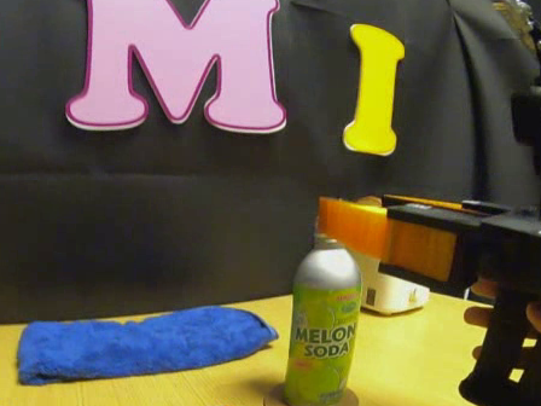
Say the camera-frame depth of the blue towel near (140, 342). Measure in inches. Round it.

Depth: 17 in.

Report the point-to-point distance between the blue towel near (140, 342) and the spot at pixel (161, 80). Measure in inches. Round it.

My estimate is 17 in.

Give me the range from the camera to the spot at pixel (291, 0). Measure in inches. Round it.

Looks like 27 in.

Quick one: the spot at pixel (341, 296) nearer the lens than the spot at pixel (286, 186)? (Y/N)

Y.

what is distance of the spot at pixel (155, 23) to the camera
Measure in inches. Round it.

It's about 21 in away.

